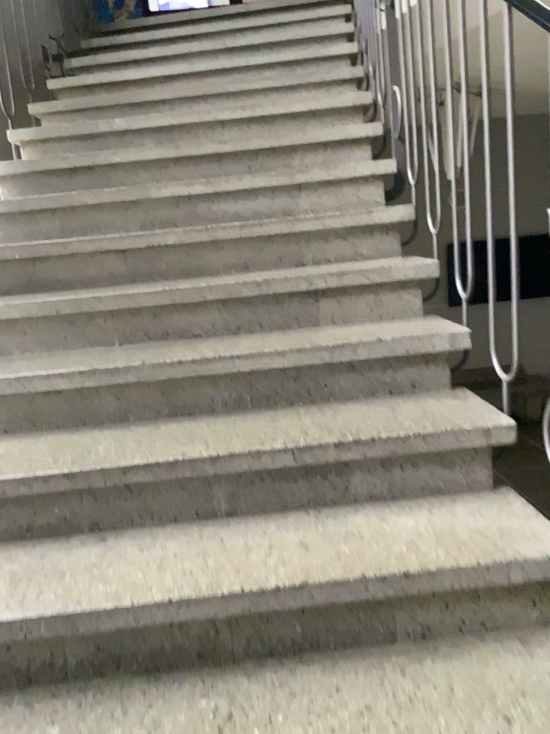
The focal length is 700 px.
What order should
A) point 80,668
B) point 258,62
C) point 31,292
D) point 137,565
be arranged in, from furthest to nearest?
point 258,62, point 31,292, point 137,565, point 80,668

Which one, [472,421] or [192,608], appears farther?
[472,421]

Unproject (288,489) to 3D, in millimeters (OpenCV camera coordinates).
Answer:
(29, 270, 1538)

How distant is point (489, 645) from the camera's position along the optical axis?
1291mm

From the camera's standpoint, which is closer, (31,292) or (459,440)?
(459,440)

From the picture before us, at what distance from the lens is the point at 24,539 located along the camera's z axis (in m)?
1.55

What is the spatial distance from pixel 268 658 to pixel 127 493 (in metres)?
0.47

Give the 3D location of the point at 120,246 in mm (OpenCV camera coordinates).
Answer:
(-521, -406, 2366)

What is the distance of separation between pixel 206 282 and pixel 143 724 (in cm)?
124

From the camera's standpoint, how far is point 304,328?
77.7 inches

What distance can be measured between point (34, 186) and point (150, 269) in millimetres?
908

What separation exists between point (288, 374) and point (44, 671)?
2.93ft

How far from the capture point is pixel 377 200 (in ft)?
8.49

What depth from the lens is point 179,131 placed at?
317 cm

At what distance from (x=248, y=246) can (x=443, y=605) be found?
4.62 feet

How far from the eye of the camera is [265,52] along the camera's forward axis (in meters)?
3.82

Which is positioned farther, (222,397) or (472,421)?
(222,397)

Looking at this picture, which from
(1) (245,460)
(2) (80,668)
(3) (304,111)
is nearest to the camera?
(2) (80,668)

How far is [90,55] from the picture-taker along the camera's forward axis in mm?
4074

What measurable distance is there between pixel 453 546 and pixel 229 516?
49cm

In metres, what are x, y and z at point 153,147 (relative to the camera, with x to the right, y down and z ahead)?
(-0.52, -0.94, 3.01)

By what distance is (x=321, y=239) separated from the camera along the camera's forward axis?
236cm

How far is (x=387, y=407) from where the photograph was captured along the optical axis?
1729 millimetres
